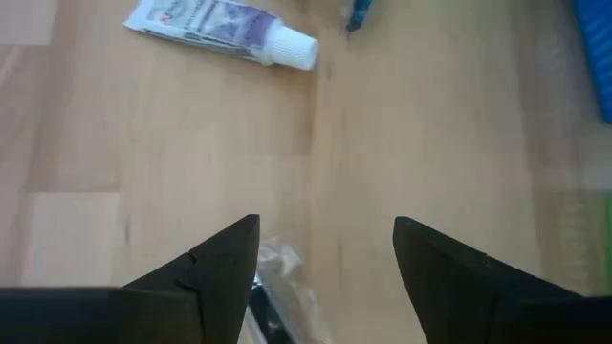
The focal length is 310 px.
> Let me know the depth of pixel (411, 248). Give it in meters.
0.091 m
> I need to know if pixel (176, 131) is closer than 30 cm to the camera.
yes
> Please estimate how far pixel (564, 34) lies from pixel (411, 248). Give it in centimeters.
17.0 cm
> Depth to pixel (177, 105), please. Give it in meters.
0.156 m
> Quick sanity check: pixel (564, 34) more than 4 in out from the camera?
yes
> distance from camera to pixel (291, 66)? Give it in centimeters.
16.2 cm
